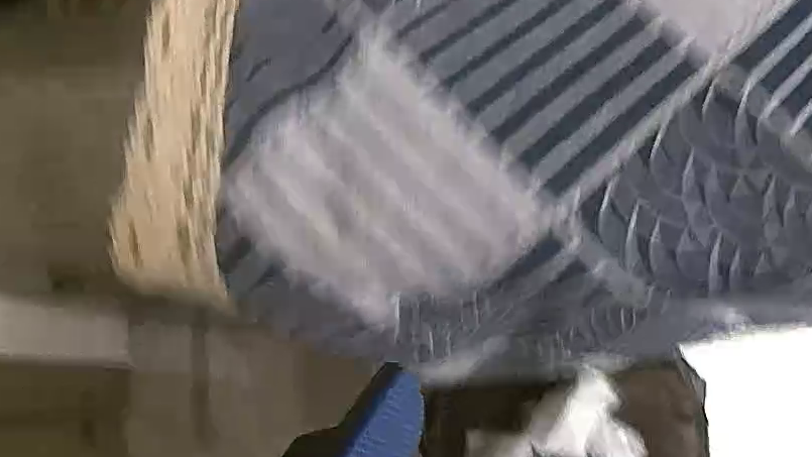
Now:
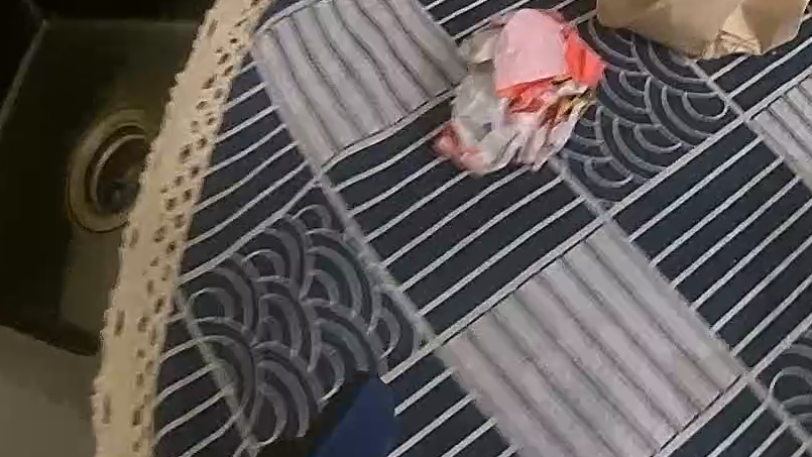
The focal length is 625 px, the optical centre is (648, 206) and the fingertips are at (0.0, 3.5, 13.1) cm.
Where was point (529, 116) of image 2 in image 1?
out of view
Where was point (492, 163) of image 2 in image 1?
out of view
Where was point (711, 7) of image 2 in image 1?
out of view
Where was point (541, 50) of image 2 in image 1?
out of view
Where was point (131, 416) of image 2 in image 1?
[203, 28]
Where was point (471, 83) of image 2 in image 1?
out of view
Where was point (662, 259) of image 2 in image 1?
out of view
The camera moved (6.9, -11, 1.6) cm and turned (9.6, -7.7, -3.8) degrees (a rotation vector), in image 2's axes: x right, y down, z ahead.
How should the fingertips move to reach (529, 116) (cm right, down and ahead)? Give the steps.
In image 1: out of view, so can't triangulate
Depth by eye: about 19.9 cm
Right of the camera = (x - centre x) * depth / focal length = (529 - 648) * 19.9 / 625 = -3.8 cm
Down from the camera = (y - centre y) * depth / focal length = (116 - 206) * 19.9 / 625 = -2.9 cm
From the fingertips = (right, down, depth) - fingertips = (-3.8, -2.9, 19.9) - (0.0, 3.5, 13.1) = (-3.8, -6.4, 6.8) cm
If I closed now, would that point be between the fingertips? no
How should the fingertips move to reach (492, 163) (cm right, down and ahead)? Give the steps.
In image 1: out of view, so can't triangulate
Depth by eye: about 19.8 cm
Right of the camera: about -5.1 cm
Down from the camera: about -1.4 cm
From the fingertips = (right, down, depth) - fingertips = (-5.1, -1.4, 19.8) - (0.0, 3.5, 13.1) = (-5.1, -4.9, 6.7) cm
If I closed now, would that point be between the fingertips? no
